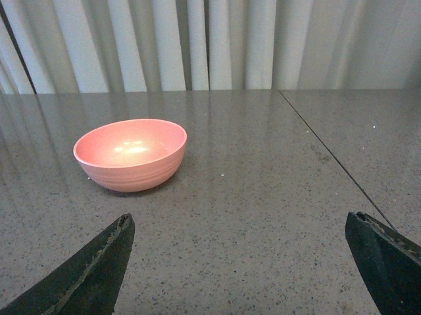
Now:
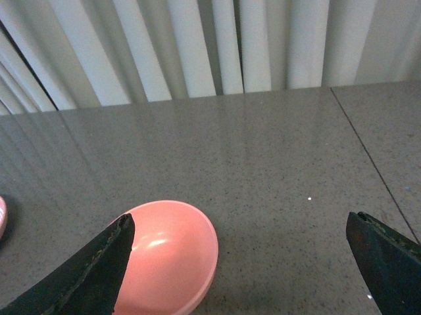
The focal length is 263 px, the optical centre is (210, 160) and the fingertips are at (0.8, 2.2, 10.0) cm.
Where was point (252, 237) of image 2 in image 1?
[212, 157]
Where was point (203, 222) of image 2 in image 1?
[176, 128]
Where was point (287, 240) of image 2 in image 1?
[240, 158]
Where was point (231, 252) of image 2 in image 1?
[195, 164]
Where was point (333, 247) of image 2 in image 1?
[275, 160]
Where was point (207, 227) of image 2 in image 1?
[179, 130]
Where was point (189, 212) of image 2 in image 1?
[164, 125]
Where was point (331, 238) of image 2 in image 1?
[274, 157]
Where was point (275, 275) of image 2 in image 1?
[230, 174]
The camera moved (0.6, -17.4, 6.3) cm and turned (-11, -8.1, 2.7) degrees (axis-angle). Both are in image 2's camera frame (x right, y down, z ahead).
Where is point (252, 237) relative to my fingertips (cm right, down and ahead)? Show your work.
Match in image 1: (212, 157)
Lens distortion: small
With the camera's turn undone = (212, 157) rotated by (11, 8.1, -2.7) degrees = (249, 104)
Parallax in y = 104 - 237 = -133 px
Pixels from centre = 104 - 160 = -56 px
Depth = (focal length × move down - pixels from centre × move ahead) / parallax = (263 × (-17.4) - (-56) × 6.3) / (-133) = (-4576.2 - (-352.8)) / (-133) = -4223.4 / (-133) = 31.8 cm
Right of the camera = (x - centre x) × depth / focal length = (252 - 210) × 31.8 / 263 = 5.1 cm
Down from the camera = (y - centre y) × depth / focal length = (237 - 160) × 31.8 / 263 = 9.3 cm
From the fingertips = (right, down, depth) - fingertips = (5.1, 9.3, 31.8) - (0.8, 2.2, 10.0) = (4.3, 7.1, 21.8) cm
Between the fingers? no
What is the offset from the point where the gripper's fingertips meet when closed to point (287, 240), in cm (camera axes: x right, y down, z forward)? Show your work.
Match in image 1: (240, 158)
Lens distortion: small
With the camera's turn undone = (240, 158) rotated by (11, 8.1, -2.7) degrees = (278, 104)
Parallax in y = 104 - 240 = -136 px
Pixels from centre = 104 - 160 = -56 px
Depth = (focal length × move down - pixels from centre × move ahead) / parallax = (263 × (-17.4) - (-56) × 6.3) / (-136) = (-4576.2 - (-352.8)) / (-136) = -4223.4 / (-136) = 31.1 cm
Right of the camera = (x - centre x) × depth / focal length = (287 - 210) × 31.1 / 263 = 9.1 cm
Down from the camera = (y - centre y) × depth / focal length = (240 - 160) × 31.1 / 263 = 9.5 cm
From the fingertips = (right, down, depth) - fingertips = (9.1, 9.5, 31.1) - (0.8, 2.2, 10.0) = (8.3, 7.3, 21.1) cm
Between the fingers? no
